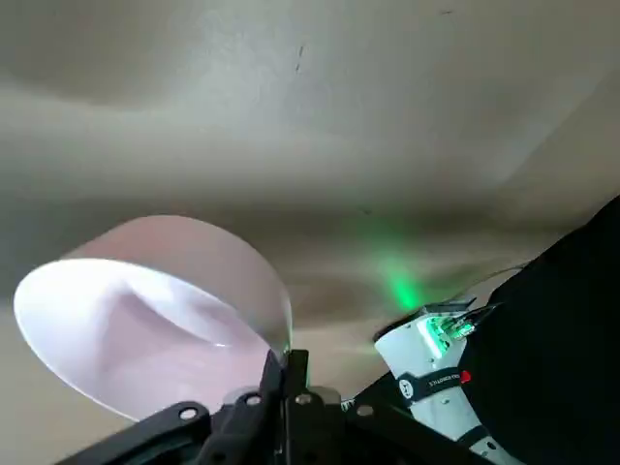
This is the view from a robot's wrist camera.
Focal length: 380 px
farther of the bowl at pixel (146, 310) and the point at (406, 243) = The point at (406, 243)
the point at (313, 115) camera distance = 28.3 centimetres
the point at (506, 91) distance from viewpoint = 32.9 centimetres
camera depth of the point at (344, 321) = 64.9 centimetres
